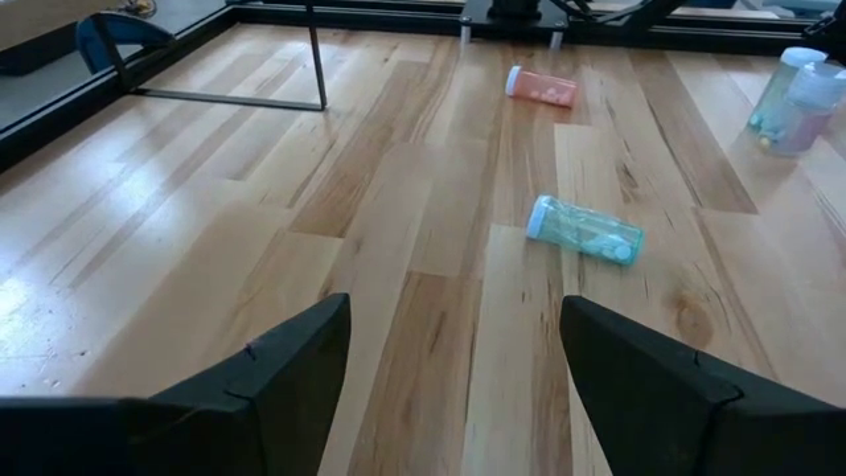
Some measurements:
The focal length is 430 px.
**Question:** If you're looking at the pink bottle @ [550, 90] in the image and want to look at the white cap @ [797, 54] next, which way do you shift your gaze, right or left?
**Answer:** right

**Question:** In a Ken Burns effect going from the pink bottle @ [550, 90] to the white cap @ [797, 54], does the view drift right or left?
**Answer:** right

